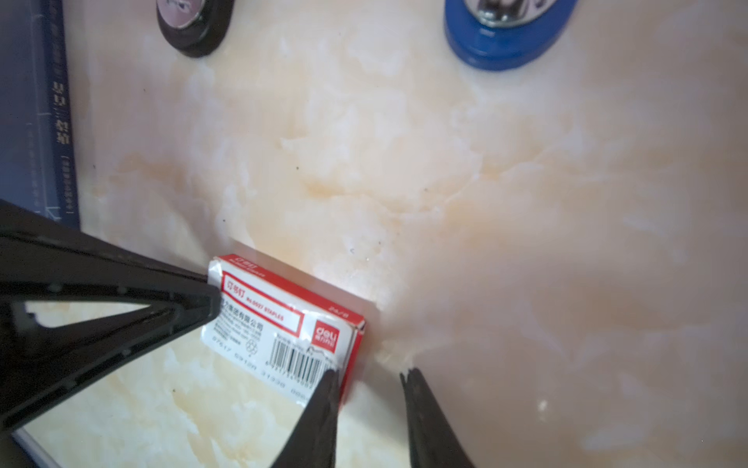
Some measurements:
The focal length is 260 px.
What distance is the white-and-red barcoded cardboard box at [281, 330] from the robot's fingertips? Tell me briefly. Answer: My estimate: 3.8 centimetres.
